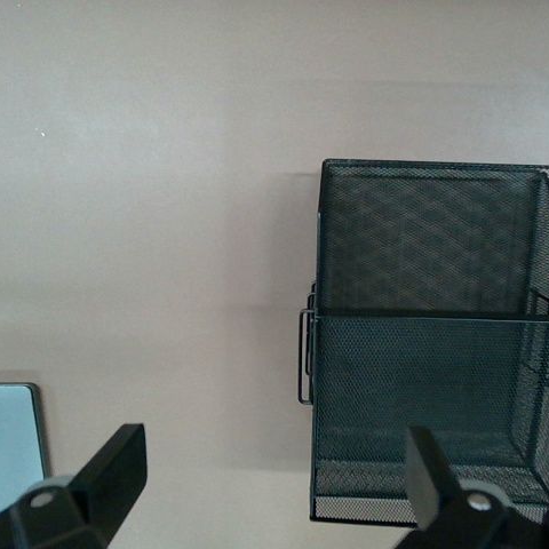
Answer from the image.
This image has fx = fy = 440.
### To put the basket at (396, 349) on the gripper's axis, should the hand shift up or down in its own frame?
Down

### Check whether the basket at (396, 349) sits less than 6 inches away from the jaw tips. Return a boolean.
False

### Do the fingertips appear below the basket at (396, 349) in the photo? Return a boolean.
True

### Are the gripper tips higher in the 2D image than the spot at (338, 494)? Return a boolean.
True

